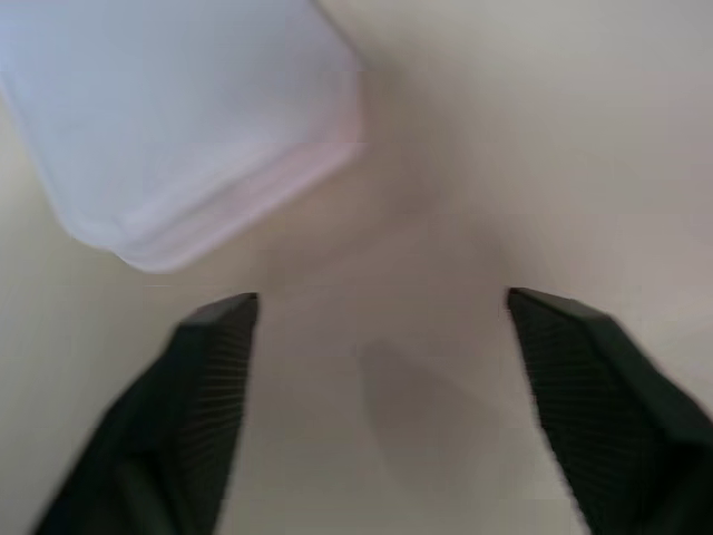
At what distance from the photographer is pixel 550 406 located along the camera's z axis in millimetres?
81

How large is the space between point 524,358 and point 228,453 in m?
0.062

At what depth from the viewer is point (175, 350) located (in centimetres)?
6.9

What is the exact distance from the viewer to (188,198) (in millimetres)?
102

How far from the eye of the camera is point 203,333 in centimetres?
7.1

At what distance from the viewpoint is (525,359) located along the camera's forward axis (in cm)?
9.2

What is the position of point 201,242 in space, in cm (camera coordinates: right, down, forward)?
(-4.3, -0.7, 12.5)

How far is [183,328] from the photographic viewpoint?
7.3 cm

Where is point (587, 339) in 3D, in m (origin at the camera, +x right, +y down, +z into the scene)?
(0.038, 0.012, 0.070)

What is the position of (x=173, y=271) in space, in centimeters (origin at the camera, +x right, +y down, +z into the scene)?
(-5.0, 0.1, 12.3)

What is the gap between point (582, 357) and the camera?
2.77 inches

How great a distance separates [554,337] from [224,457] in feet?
0.206

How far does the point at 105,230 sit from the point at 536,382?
0.101 meters

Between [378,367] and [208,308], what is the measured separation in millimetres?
38

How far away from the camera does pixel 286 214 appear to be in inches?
4.96

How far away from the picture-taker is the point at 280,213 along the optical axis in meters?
0.126
